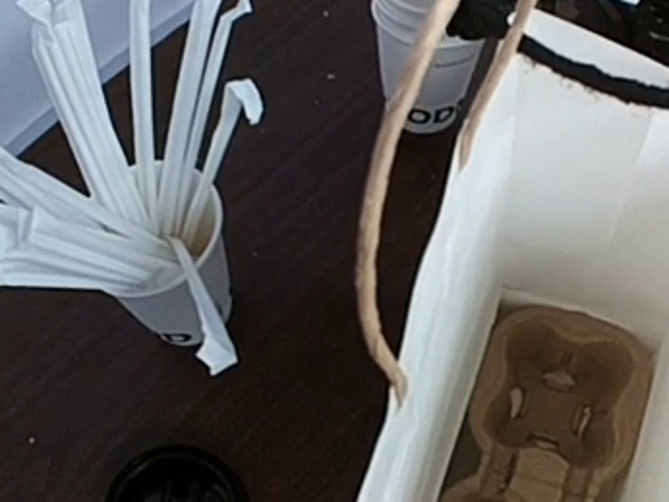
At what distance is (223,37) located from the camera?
0.291 m

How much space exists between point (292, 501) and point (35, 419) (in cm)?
19.3

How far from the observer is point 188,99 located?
1.108 ft

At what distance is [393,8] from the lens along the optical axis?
40.6 centimetres

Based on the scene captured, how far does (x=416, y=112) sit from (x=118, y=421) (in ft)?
1.028

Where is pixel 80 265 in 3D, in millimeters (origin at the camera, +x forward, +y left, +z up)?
(272, 111, -5)

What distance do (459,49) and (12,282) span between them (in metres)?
0.319

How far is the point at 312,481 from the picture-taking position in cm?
39.2

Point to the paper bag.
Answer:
(625, 215)

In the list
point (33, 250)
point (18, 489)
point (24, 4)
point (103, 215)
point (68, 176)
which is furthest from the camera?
point (68, 176)

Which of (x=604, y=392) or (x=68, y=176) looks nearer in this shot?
(x=604, y=392)

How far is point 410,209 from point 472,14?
0.730ft

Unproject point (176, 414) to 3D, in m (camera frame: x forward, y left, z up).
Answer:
(0.417, 0.107, -0.106)

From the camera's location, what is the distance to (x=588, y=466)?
35.0 centimetres

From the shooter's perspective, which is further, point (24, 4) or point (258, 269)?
point (258, 269)

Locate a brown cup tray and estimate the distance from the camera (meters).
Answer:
(534, 483), 0.347 meters

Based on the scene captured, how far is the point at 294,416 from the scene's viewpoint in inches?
16.28

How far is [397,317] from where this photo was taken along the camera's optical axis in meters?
0.445

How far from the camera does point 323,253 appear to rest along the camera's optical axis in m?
0.471
